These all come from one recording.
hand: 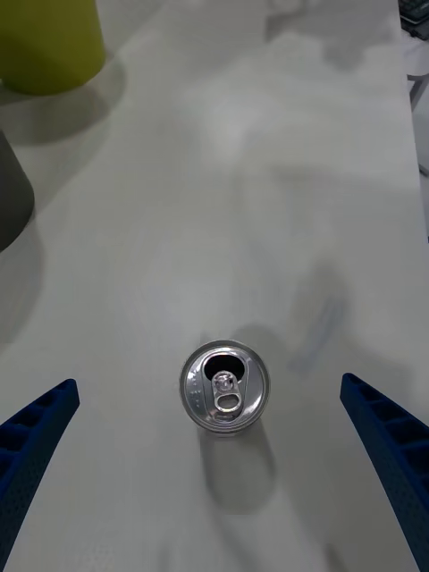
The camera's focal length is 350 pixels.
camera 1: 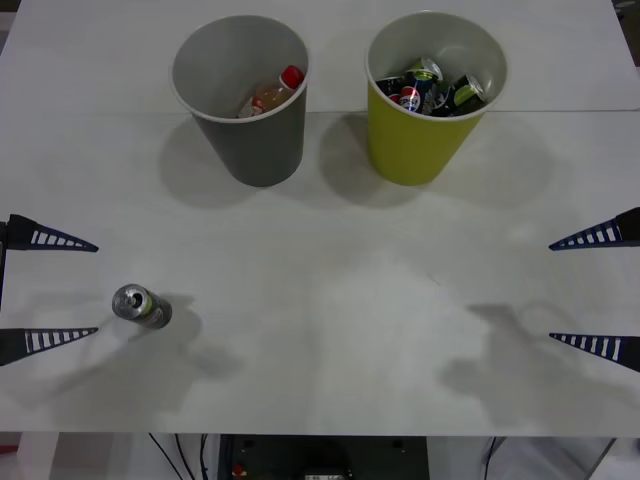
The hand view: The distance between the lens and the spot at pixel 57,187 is 0.407 m.
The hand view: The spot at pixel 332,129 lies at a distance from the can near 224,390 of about 0.374 m.
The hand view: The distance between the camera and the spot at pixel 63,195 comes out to 0.401 m.
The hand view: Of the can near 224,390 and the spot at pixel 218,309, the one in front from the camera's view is the can near 224,390.
